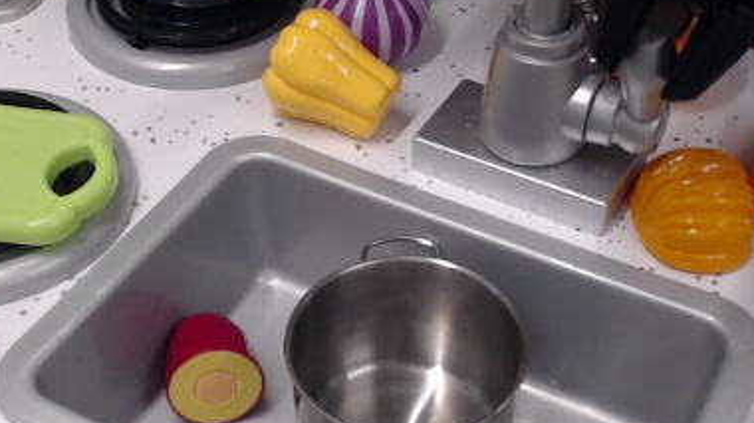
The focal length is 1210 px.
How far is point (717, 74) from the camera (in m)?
0.425
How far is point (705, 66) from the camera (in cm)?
42.5
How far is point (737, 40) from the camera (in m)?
0.411
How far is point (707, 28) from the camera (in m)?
0.437
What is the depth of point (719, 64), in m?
0.422
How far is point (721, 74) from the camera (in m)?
0.425
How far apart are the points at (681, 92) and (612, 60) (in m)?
0.028
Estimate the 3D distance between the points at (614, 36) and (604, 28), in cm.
0.5
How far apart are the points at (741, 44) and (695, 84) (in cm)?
2.6
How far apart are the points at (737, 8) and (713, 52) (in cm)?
1.8
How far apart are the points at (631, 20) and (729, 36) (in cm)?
3.3
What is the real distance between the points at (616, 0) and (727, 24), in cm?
3.8
